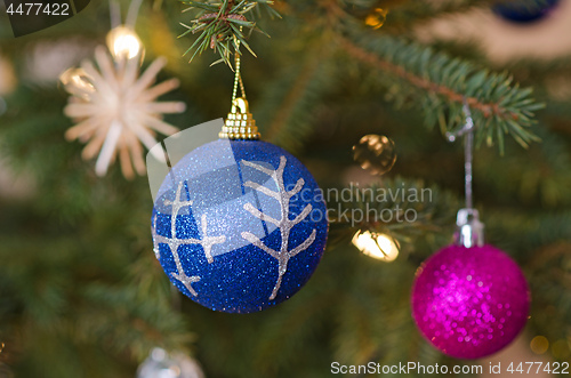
To fit around the blue ornament ball at column 239, row 226, the fingers should spread 54 millimeters.
The blue ornament ball at column 239, row 226 has a depth from the camera of 233 millimeters.
A grasp on the silver ornament cap at column 468, row 228 requires a jaw opening of about 11 millimeters.
To fit around the pink glitter ornament ball at column 469, row 300, the fingers should spread 40 millimeters.
At its longest, the gold hanging loop at column 239, row 111 measures roughly 32 millimeters.
Of the silver ornament cap at column 468, row 228 and the gold hanging loop at column 239, row 111, the one nearer the lens is the gold hanging loop.
